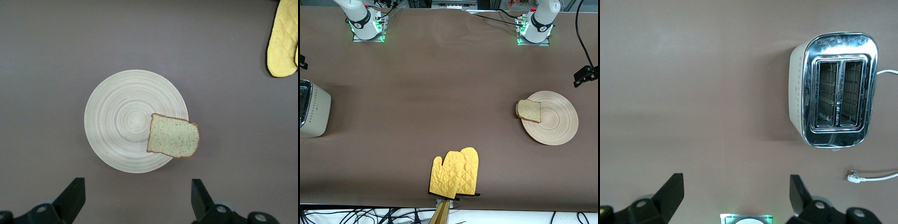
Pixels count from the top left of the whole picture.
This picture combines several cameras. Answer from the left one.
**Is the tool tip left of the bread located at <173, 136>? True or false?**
true

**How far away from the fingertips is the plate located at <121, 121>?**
about 39.3 cm

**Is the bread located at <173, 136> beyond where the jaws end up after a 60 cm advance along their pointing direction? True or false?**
false

